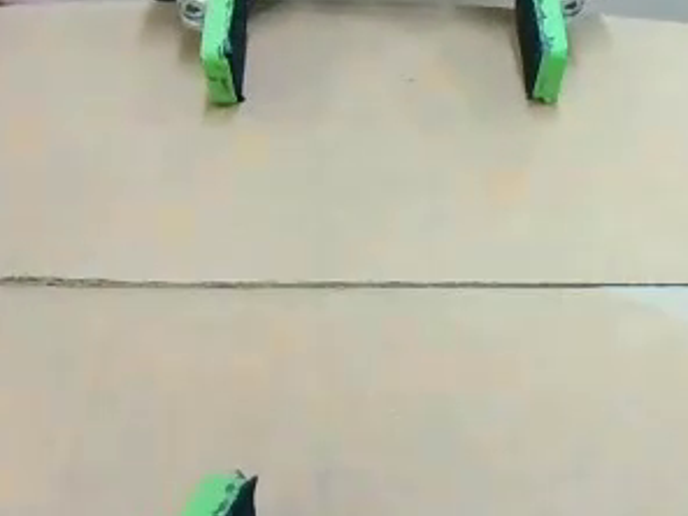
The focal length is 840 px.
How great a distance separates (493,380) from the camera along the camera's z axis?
16.9cm

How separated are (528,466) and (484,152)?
9.2 cm

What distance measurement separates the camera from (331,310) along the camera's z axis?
182 millimetres

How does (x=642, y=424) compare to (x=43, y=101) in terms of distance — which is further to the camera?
(x=43, y=101)

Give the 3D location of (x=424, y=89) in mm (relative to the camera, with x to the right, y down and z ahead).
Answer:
(23, -48, 239)

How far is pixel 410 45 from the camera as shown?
0.260 metres

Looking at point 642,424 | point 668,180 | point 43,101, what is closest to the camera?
point 642,424

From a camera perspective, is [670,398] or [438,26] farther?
[438,26]

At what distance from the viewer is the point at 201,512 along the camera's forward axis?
124 mm

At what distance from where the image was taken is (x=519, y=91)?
236 millimetres

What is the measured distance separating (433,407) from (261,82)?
124mm

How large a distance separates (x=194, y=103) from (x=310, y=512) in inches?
5.26

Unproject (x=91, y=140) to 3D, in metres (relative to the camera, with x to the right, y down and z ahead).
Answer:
(-0.072, -0.033, 0.231)

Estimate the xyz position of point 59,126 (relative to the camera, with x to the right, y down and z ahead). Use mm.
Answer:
(-84, -39, 237)

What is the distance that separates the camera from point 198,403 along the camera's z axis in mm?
167

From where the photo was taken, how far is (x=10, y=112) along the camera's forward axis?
0.243 m

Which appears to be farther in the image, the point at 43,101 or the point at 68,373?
the point at 43,101

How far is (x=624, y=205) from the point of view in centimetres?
20.2

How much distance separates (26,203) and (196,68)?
70 mm

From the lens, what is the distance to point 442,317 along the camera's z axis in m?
0.180

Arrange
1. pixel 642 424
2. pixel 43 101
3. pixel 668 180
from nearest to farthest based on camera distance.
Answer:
1. pixel 642 424
2. pixel 668 180
3. pixel 43 101

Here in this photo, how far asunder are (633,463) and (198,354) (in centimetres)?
9.1

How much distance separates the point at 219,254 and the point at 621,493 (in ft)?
0.338
